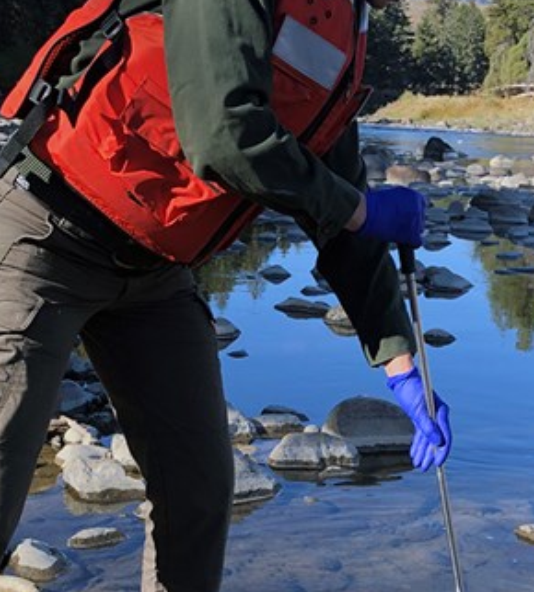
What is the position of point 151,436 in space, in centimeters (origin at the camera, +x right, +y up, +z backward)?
(-31, -38, -325)

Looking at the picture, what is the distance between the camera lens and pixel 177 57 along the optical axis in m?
2.57

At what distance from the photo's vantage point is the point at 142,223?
2.84 m

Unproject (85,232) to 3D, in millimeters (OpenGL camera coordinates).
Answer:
(-426, 146, -2873)

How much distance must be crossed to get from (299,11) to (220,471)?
1.25m

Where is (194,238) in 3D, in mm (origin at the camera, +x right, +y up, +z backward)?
(-174, 136, -2926)

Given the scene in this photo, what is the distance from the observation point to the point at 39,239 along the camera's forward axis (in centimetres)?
284

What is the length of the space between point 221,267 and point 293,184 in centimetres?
1322

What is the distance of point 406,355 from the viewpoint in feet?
10.9

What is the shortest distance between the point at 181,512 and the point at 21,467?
0.61 meters

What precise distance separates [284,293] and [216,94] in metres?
11.1

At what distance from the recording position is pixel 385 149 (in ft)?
121

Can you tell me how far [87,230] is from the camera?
9.44 feet

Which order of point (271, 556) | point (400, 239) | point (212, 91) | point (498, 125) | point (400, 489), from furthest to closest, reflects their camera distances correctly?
1. point (498, 125)
2. point (400, 489)
3. point (271, 556)
4. point (400, 239)
5. point (212, 91)

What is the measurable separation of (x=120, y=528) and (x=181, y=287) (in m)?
2.59

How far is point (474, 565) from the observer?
5.28 meters

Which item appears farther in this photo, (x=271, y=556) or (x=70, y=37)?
(x=271, y=556)

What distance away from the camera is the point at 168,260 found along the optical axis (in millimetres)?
3003

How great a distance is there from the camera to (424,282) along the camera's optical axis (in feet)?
46.1

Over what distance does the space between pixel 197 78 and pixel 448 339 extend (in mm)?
8689

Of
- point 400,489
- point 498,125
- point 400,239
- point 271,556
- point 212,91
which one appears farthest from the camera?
point 498,125

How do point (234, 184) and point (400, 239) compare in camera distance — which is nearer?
point (234, 184)
